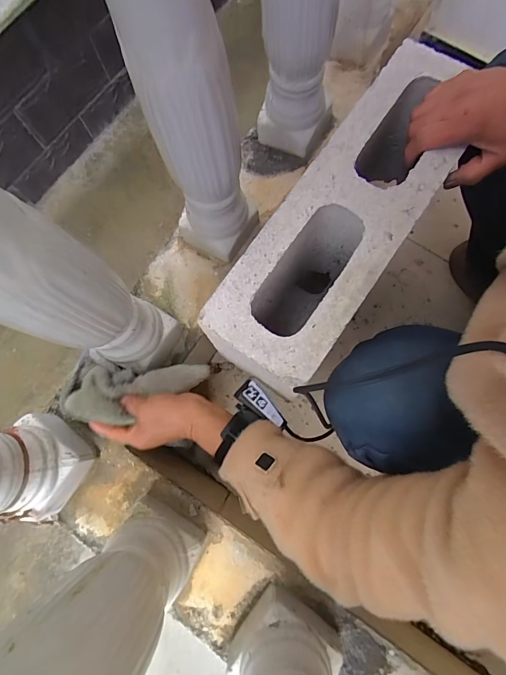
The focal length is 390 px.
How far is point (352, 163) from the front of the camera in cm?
39.8

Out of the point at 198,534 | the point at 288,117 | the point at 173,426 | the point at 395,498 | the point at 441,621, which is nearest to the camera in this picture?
the point at 441,621

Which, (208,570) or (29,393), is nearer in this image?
(208,570)

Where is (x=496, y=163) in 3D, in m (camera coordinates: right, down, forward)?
(0.241, -0.172, 0.386)

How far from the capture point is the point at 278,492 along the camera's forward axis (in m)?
0.384

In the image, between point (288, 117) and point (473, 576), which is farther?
point (288, 117)

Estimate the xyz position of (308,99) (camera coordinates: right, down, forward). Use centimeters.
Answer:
(7.9, -33.9, 55.7)

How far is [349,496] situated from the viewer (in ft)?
1.200

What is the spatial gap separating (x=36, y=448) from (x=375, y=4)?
2.650 feet

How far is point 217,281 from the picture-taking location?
0.618m

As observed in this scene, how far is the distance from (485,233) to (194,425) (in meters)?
0.569

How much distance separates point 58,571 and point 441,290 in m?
2.394

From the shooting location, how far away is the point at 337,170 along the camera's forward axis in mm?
395

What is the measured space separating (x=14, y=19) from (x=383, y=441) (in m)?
2.711

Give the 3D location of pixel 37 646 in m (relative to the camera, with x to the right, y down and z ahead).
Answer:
(-0.123, 0.177, 0.223)

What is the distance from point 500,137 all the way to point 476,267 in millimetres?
335

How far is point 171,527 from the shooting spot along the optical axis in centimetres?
47.9

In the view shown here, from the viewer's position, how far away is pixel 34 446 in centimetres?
47.5

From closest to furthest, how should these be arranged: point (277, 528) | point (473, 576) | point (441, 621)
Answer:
1. point (473, 576)
2. point (441, 621)
3. point (277, 528)

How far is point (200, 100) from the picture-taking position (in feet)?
1.120

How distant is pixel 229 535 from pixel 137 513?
0.134 m

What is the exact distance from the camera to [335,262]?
0.506 metres

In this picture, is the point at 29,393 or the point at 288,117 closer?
the point at 288,117
